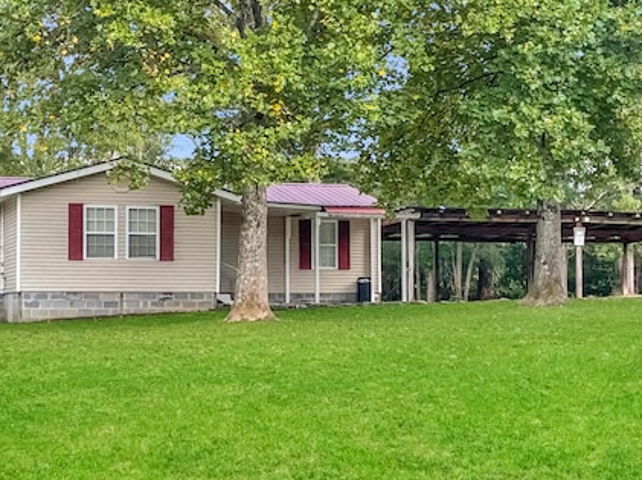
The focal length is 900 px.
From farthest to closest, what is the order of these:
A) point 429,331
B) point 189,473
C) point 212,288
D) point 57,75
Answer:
1. point 212,288
2. point 57,75
3. point 429,331
4. point 189,473

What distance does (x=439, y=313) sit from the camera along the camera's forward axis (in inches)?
615

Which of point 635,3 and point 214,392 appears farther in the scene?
point 635,3

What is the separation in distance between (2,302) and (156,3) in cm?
877

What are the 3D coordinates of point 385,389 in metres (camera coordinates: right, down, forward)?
(0.57, 1.33, 7.90)

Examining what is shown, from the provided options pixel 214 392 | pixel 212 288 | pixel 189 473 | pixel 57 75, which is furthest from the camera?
pixel 212 288

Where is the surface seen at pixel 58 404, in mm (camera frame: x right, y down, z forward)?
(-2223, 1397, 7579)

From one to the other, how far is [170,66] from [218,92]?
1722 mm

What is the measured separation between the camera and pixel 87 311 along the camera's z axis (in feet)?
58.0

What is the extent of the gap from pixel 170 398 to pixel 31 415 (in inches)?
45.2

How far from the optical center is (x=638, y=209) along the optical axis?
118 feet

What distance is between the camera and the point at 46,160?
105 feet

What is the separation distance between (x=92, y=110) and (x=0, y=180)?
28.0 feet

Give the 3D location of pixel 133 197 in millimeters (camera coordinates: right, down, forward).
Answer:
(-3757, -849, 18119)

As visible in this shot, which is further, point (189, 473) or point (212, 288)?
point (212, 288)

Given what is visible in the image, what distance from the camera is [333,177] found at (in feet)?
116

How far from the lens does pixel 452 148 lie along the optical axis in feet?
54.3

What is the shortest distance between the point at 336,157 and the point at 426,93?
2.17 metres

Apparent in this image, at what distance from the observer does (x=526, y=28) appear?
13476mm

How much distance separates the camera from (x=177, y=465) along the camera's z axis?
6.05 meters

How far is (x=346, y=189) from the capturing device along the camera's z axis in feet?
77.2

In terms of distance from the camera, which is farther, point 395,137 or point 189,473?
point 395,137

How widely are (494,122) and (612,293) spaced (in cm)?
2657
